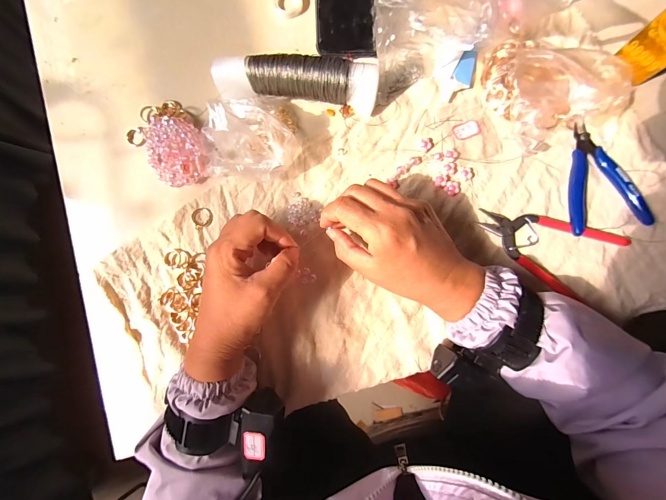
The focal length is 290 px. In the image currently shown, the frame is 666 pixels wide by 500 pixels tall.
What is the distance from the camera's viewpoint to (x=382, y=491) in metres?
0.210

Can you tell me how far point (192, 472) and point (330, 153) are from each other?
0.332 metres

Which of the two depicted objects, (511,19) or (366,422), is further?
(366,422)

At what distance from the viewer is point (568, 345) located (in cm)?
22.6

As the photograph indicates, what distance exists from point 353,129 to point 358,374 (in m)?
0.270

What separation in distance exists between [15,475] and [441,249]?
2.961ft

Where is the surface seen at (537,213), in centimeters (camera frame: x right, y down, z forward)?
(21.8, -3.9, 31.0)

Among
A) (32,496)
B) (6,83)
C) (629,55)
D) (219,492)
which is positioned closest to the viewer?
(219,492)

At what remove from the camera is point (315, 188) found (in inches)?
12.96

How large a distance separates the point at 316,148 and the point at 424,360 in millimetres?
260

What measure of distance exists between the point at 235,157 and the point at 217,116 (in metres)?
0.084

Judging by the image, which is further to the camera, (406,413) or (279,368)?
(406,413)

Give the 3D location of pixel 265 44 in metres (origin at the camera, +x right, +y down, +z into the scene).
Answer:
(-0.083, -0.252, 0.356)

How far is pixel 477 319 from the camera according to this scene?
250 millimetres

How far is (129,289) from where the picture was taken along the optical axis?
326 millimetres

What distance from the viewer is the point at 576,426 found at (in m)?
0.257

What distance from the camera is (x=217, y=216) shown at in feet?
1.092

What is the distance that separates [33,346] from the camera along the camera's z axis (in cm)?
67.4

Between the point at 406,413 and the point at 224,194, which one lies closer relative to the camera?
the point at 224,194

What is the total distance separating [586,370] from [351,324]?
19.7 cm

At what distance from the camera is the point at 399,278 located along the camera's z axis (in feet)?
0.823

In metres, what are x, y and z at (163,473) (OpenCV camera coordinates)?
(-0.145, 0.191, 0.248)

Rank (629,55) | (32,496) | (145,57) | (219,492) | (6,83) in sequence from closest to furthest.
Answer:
(219,492), (629,55), (145,57), (32,496), (6,83)
